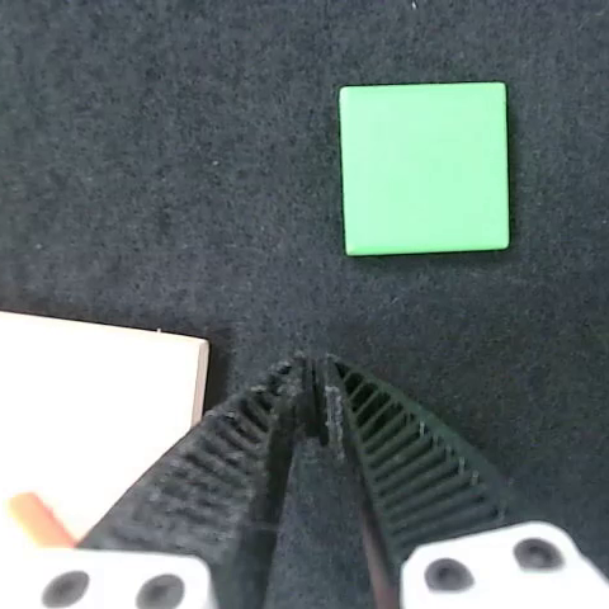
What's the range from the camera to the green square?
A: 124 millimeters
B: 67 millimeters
A
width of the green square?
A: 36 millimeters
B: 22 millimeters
A
